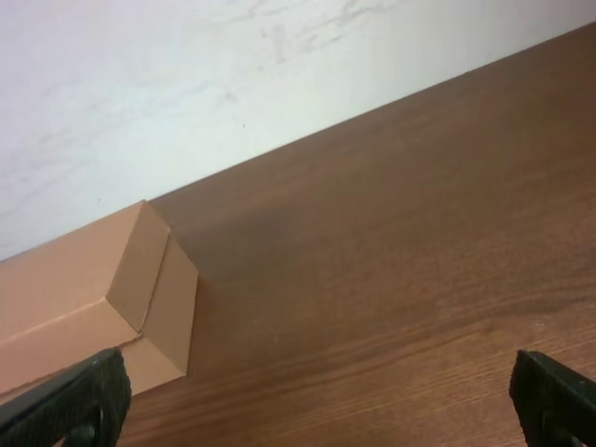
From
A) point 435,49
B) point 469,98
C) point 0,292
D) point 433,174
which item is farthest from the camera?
point 435,49

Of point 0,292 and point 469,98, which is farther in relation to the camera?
point 469,98

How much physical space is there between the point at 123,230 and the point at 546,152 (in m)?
0.392

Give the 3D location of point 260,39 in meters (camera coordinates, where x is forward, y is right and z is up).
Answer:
(0.536, -0.049, 0.245)

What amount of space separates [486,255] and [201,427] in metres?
0.247

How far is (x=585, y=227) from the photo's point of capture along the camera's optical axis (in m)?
0.287

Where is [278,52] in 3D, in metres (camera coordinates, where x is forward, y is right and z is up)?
(0.548, -0.025, 0.232)

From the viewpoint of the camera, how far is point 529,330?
245mm

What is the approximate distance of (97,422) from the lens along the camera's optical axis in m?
0.086

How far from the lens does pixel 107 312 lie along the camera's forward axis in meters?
0.278

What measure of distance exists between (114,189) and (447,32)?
0.546 meters

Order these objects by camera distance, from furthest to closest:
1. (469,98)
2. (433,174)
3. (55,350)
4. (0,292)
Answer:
(469,98) → (433,174) → (0,292) → (55,350)

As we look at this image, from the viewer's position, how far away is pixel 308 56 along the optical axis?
0.552 meters

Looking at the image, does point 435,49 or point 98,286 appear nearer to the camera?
point 98,286

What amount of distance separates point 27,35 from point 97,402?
59.0cm

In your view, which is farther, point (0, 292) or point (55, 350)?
point (0, 292)

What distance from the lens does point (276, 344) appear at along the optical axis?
32.2 centimetres

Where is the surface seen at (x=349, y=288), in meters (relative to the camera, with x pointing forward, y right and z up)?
(0.336, 0.044, -0.054)

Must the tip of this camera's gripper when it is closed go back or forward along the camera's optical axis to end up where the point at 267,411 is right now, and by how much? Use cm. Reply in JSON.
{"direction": "forward", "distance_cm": 18.4}

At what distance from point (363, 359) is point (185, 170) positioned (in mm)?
455

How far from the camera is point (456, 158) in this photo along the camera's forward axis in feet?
1.380

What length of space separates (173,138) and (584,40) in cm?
58.8

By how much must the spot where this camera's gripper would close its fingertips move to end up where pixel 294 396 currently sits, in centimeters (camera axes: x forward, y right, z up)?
(18.4, -0.8, -8.5)

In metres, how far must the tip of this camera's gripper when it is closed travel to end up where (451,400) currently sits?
0.177

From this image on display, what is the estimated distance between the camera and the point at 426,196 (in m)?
0.390

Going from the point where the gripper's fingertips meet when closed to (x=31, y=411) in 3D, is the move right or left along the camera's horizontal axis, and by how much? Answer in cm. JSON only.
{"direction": "left", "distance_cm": 4.9}

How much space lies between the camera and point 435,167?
1.391 ft
